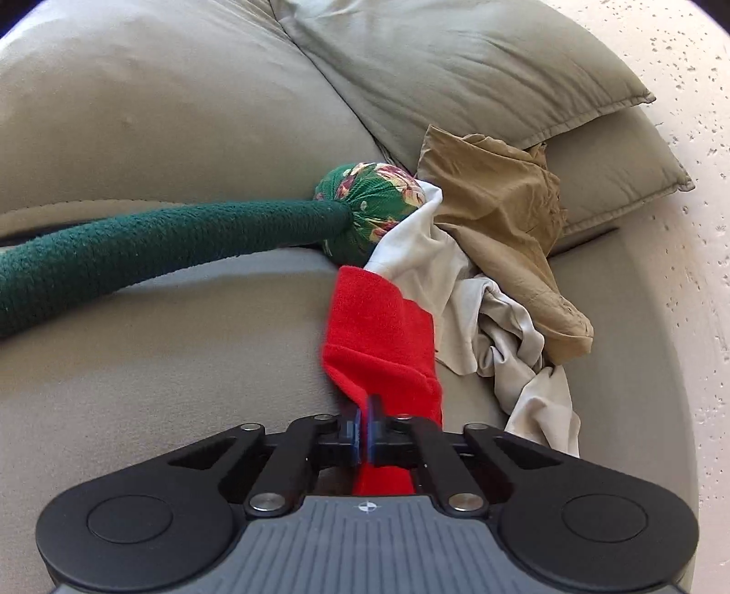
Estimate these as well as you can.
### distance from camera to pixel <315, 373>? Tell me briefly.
14.4 cm.

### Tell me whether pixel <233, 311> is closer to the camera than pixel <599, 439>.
yep

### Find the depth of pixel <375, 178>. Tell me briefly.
19.3 cm from the camera.

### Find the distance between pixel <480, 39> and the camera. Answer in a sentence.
I'd estimate 28.0 cm.

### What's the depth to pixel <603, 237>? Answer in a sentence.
That's 43.1 cm.

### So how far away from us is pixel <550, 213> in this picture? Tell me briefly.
Somewhere near 35.2 cm.

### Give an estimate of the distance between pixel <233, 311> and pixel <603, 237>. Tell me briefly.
roughly 53.7 cm

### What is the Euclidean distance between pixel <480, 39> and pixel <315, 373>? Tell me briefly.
About 41.0 cm, straight-line.

